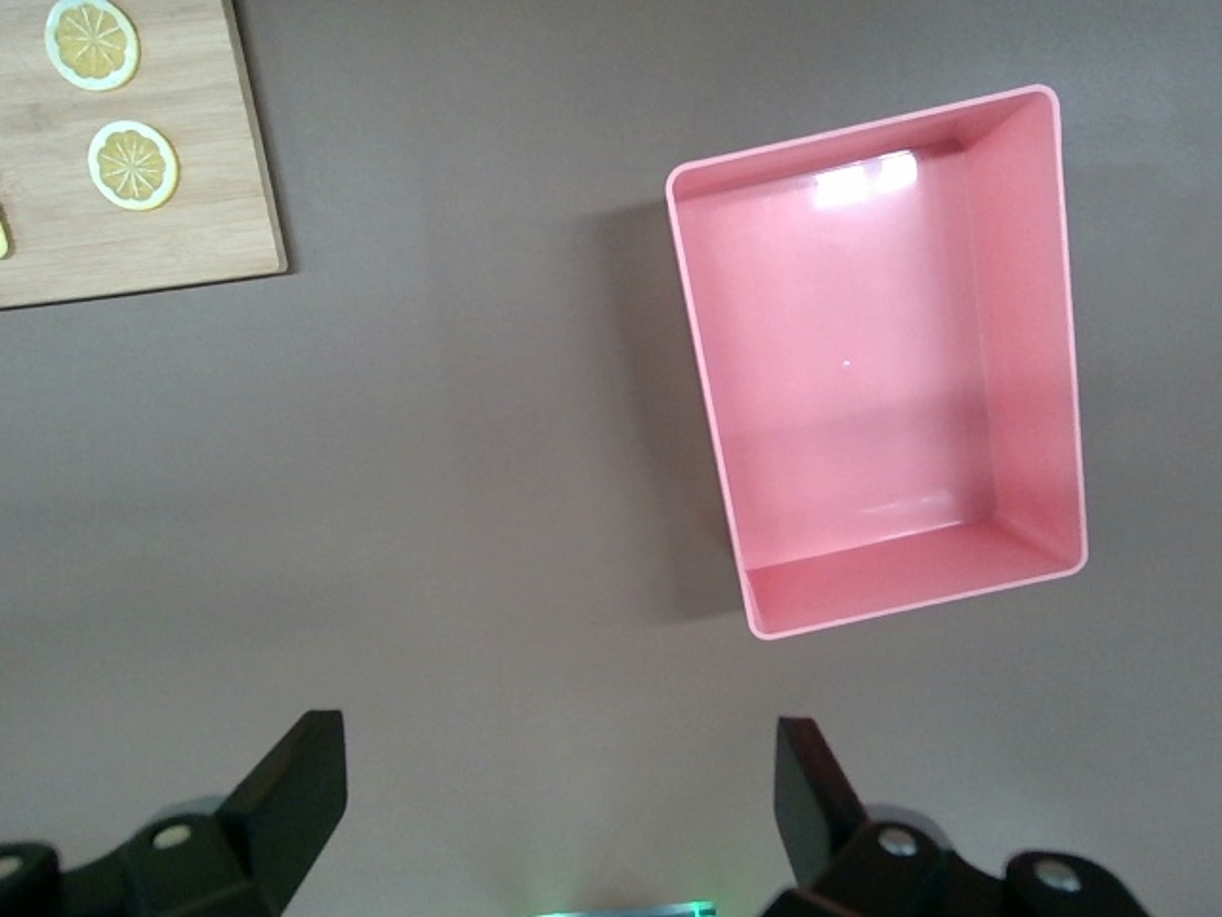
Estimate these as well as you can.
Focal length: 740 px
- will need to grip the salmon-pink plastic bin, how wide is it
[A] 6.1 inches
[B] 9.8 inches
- B
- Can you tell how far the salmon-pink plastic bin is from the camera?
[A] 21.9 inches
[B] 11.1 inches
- A
